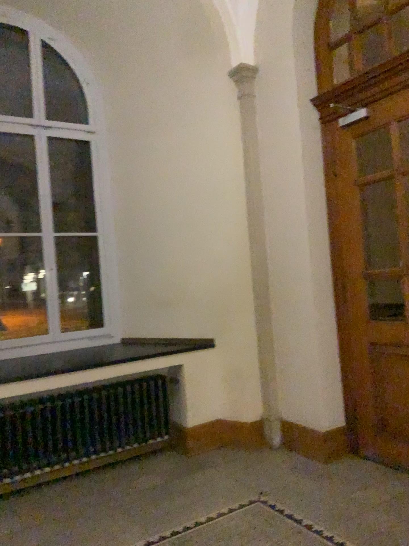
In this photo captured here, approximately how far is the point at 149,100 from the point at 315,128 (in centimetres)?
169

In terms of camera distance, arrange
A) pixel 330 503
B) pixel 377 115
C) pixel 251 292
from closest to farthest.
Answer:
pixel 330 503, pixel 377 115, pixel 251 292

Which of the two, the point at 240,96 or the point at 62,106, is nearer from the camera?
the point at 240,96

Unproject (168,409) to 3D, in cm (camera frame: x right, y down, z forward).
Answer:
(-31, 124, 397)

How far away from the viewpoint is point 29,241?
4332mm

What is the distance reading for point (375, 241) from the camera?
3436 millimetres

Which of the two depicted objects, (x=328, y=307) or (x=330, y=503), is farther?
(x=328, y=307)

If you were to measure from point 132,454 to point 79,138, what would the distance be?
3.03 metres

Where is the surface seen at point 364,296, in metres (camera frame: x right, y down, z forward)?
(1.22, 0.22, 3.48)

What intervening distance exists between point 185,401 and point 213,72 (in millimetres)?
2915

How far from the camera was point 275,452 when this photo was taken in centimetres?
371

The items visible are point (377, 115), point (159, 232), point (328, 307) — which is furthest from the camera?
point (159, 232)

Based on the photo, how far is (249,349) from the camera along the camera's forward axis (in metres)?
3.97

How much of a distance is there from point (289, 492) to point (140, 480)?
1104 mm

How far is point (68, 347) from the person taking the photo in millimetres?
4375

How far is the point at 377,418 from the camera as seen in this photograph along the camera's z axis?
3.41 meters

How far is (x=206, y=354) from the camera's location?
4.03 metres

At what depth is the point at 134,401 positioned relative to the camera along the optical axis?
3775 mm

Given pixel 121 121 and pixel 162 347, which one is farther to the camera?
pixel 121 121

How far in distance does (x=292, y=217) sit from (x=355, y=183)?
555mm

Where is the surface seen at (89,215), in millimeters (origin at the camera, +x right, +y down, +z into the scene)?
(-1169, -528, 4680)

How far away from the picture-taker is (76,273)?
4.55 m

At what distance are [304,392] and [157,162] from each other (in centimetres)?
251
